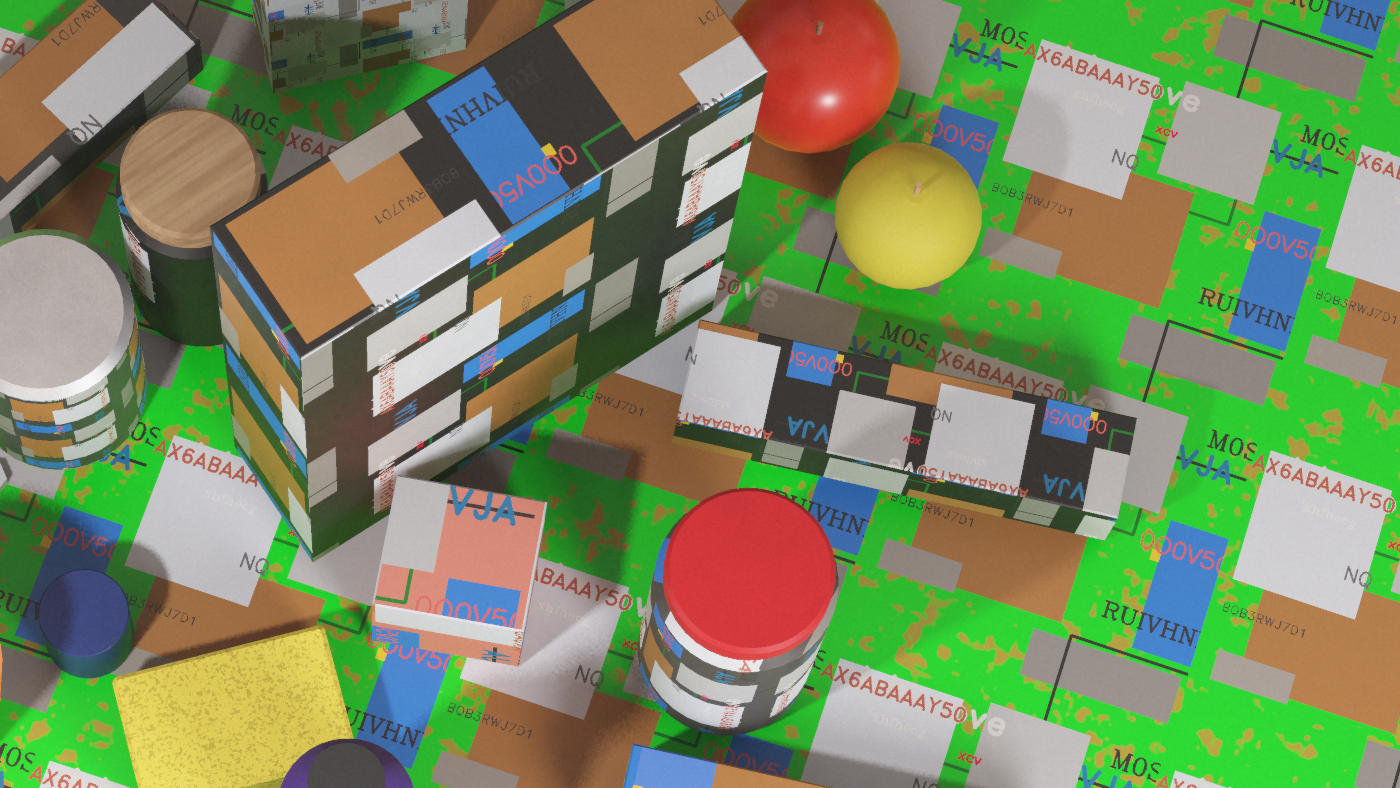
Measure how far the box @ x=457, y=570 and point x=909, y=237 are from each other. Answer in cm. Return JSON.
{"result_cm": 25}

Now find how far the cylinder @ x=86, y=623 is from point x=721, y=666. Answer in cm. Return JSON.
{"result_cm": 27}

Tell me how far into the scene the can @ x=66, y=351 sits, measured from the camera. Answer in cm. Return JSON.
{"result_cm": 178}

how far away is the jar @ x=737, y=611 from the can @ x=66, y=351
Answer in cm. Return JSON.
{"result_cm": 30}

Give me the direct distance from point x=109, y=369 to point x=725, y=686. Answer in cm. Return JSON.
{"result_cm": 28}

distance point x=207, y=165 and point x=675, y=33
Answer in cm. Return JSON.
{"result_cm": 23}

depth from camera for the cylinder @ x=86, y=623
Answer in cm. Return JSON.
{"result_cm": 182}

